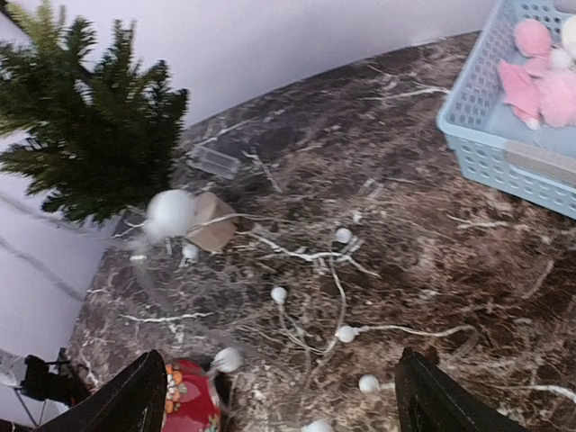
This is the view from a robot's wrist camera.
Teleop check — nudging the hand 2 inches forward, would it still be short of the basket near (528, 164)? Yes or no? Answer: yes
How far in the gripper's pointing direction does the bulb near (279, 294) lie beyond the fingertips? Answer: 8.0 inches
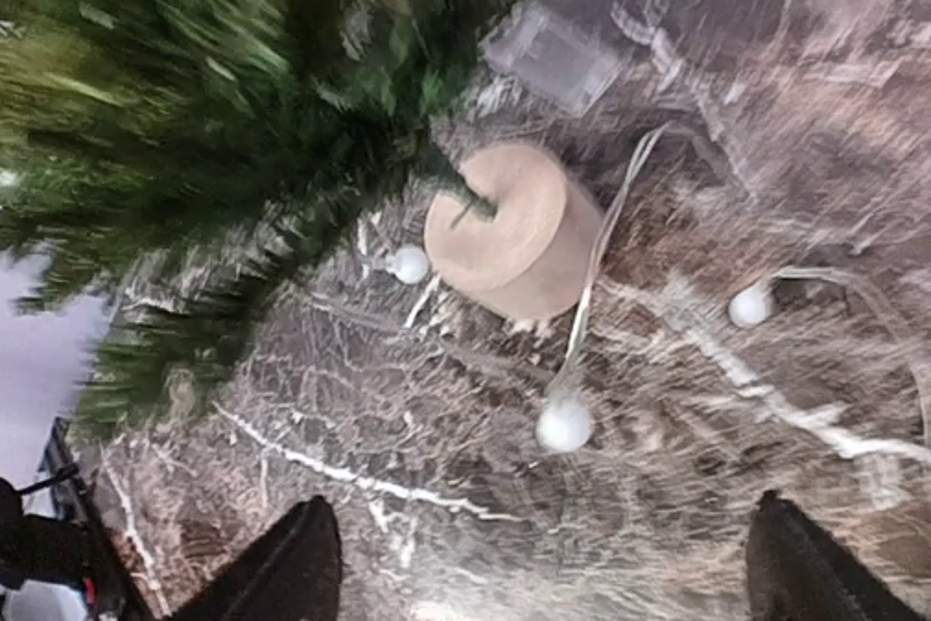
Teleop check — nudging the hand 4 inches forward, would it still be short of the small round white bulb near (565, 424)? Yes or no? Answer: yes
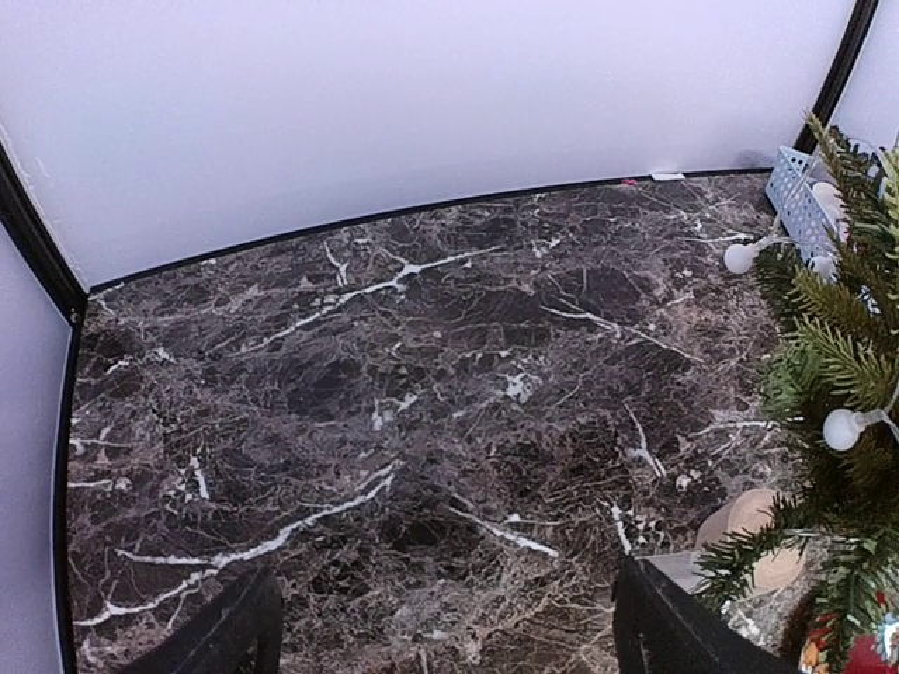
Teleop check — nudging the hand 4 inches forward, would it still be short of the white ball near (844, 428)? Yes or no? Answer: no
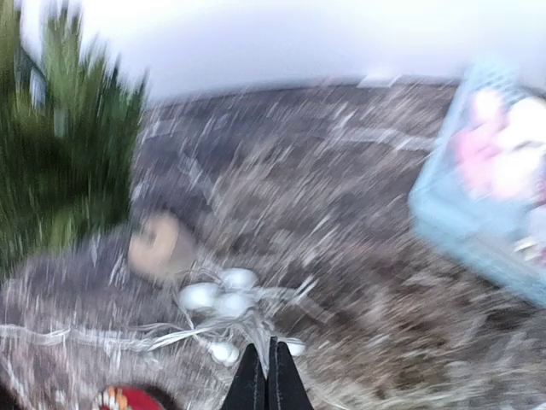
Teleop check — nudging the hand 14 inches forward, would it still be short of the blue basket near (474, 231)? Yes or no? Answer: no
